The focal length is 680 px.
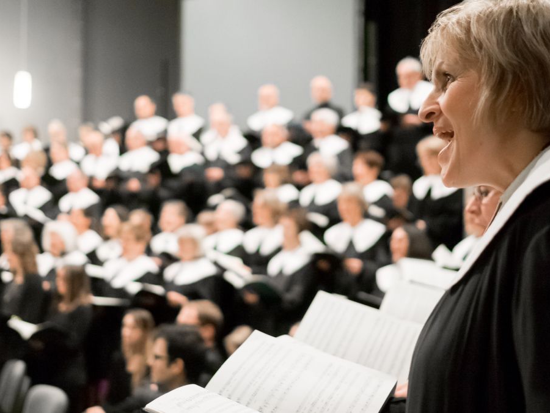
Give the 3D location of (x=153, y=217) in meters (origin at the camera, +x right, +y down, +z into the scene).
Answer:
(-1.16, 0.10, 6.43)

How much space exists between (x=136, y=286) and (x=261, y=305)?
110 centimetres

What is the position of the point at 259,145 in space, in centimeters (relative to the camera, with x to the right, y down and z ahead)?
(-16, -61, 677)

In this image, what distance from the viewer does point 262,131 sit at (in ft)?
22.0

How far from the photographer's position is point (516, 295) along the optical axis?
0.67 meters

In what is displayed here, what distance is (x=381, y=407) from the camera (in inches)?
37.1

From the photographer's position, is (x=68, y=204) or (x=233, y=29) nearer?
(x=68, y=204)

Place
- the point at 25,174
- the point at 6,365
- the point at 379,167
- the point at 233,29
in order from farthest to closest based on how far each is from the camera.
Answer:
the point at 233,29
the point at 25,174
the point at 379,167
the point at 6,365

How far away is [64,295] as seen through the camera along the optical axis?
513 centimetres

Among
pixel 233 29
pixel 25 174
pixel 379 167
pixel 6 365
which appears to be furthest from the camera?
pixel 233 29

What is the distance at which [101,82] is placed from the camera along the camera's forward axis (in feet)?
25.7

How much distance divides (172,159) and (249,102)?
150 centimetres

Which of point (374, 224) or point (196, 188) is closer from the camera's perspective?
point (374, 224)

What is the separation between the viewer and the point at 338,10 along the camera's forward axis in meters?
7.17

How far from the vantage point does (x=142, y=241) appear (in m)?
5.86

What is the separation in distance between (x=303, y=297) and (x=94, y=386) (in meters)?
1.62

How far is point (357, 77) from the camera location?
273 inches

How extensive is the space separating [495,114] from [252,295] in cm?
421

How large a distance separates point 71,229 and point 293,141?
87.9 inches

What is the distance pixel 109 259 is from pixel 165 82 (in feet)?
9.91

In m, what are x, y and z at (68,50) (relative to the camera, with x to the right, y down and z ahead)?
(-2.20, -1.66, 7.15)

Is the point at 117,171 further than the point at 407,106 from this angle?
Yes

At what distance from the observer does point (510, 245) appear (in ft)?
2.24
